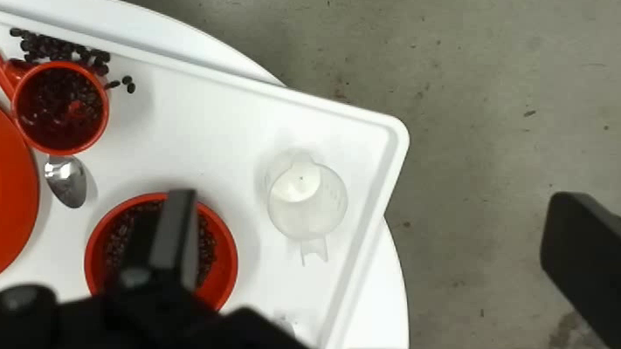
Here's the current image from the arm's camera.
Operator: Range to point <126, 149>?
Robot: About 68.1 centimetres.
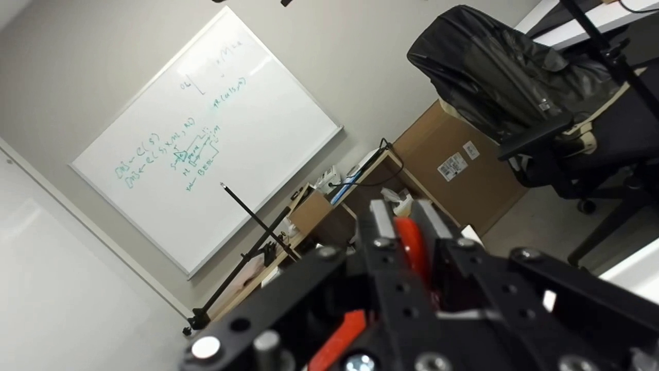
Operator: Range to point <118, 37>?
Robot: About 236.5 centimetres.
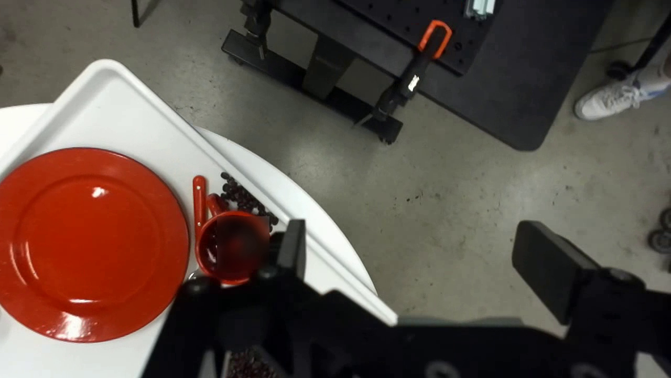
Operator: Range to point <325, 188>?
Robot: About 136.1 centimetres.
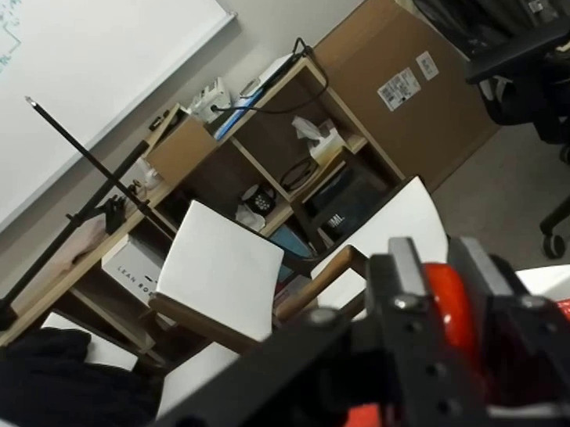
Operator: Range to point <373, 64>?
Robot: About 231.3 centimetres.
